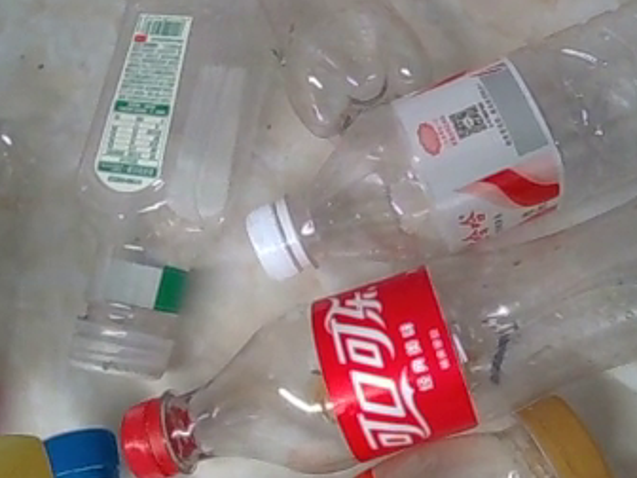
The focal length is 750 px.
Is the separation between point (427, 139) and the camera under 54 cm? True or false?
True
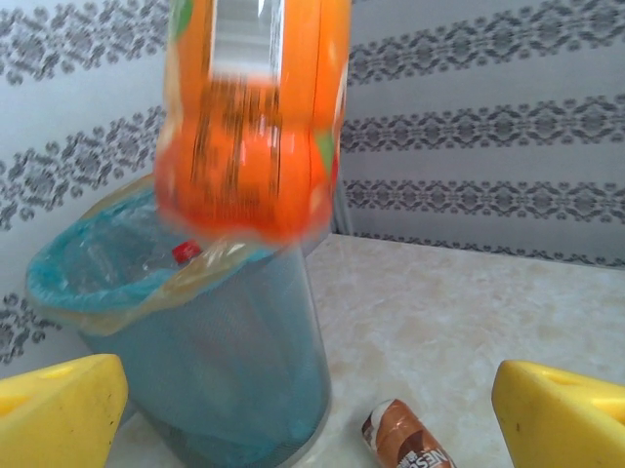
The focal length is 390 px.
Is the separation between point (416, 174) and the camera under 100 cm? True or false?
True
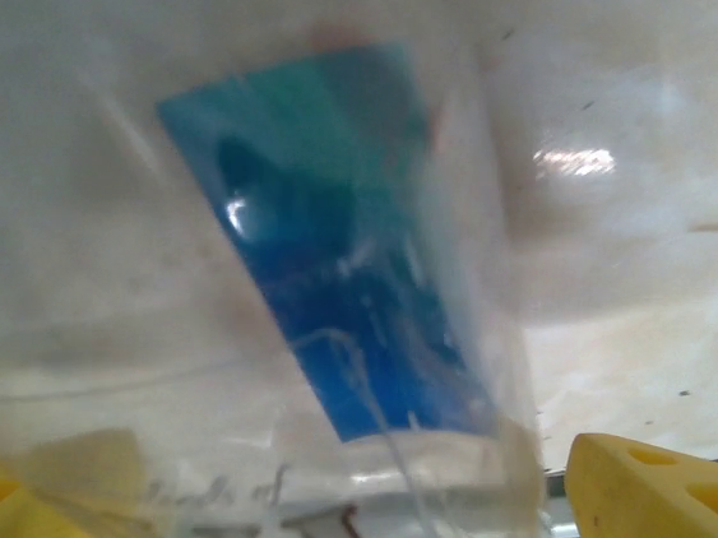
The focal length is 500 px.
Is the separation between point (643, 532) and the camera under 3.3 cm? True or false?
False
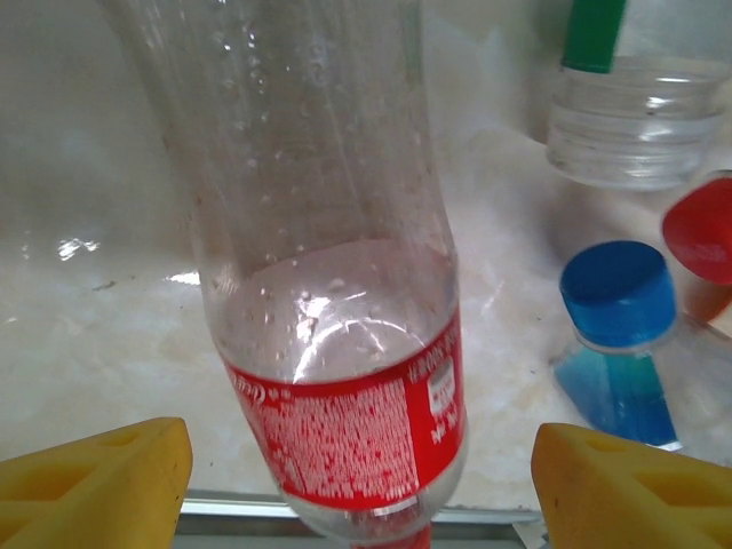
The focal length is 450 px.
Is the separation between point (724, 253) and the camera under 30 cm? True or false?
True
